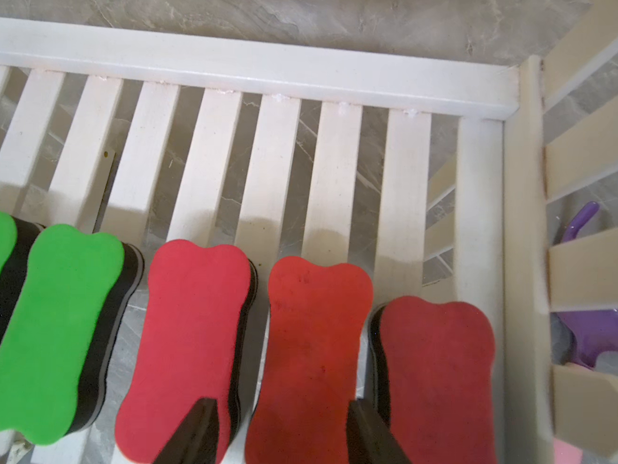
The distance between the camera and the point at (198, 360) comes out to 10.6 cm.
Measured from the camera, the point at (533, 241) sits behind the point at (26, 353) by 2.6 cm.
The actual distance between the point at (452, 67) and the point at (415, 104) is close to 2.2 cm.
The z-distance from the camera to the point at (452, 67) is 15.4 cm.
Between the point at (415, 104) and the point at (139, 445), the nearer to the camera turns out to be the point at (139, 445).
